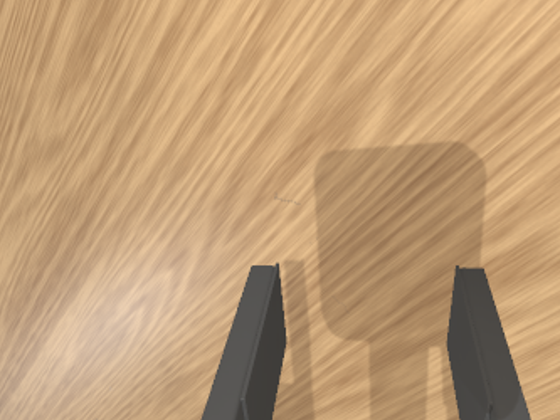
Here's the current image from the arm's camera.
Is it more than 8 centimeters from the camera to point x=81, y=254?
Yes.
